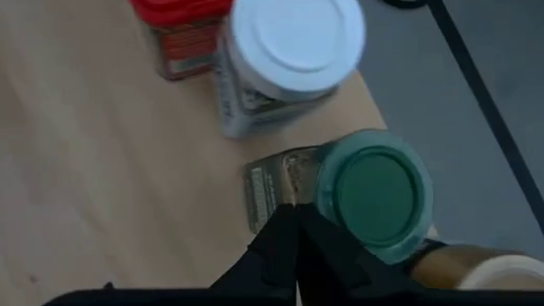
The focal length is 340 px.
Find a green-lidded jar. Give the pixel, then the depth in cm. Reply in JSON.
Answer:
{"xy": [374, 189], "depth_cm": 11.1}

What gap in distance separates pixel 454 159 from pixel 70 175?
1394 millimetres

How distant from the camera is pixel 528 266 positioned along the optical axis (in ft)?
0.387

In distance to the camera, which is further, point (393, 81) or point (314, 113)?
point (393, 81)

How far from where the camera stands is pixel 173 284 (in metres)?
0.193

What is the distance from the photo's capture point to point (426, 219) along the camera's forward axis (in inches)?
4.55

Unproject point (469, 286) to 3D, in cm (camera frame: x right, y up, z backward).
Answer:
(6.6, -4.5, -11.4)

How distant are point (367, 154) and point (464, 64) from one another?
1.489m

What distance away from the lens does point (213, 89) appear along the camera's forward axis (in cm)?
20.9

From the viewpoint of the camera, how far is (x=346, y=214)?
10.7cm

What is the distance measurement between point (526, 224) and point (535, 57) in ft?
2.251

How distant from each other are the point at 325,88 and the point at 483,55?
1.566m

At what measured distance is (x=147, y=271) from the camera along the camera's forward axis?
0.627 ft

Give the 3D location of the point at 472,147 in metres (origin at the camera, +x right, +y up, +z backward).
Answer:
(0.779, 0.020, -1.340)

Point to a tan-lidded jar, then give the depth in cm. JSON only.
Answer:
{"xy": [495, 274], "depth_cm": 11.7}

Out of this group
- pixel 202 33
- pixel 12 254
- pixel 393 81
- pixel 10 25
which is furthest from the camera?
pixel 393 81

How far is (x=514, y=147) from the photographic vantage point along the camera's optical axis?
1.380 metres

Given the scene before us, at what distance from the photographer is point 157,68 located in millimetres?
200

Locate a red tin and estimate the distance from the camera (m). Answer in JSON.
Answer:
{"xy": [186, 13], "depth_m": 0.131}

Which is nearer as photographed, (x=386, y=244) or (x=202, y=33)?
(x=386, y=244)

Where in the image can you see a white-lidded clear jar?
(289,43)
